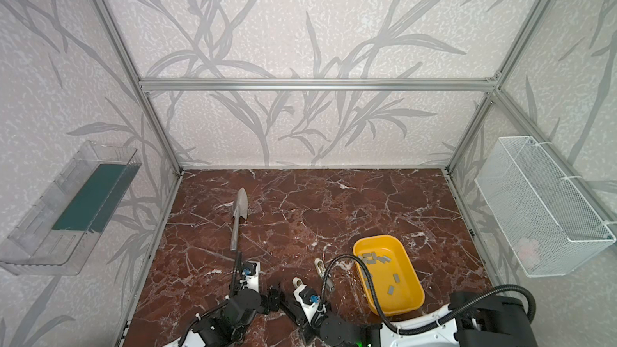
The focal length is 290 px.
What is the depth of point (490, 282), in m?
0.928
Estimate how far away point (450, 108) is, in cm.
107.3
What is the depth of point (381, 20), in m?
0.839
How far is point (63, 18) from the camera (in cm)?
68.4
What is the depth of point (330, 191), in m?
1.169
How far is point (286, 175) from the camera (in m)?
1.220
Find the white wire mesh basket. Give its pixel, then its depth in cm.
(564, 235), 60.6 cm
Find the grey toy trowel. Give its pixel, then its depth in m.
(241, 211), 1.072 m
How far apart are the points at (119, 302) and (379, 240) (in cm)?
84.7
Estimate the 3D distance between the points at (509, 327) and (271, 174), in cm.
93.8
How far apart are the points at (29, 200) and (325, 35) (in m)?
0.851
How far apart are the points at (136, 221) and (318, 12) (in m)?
0.883
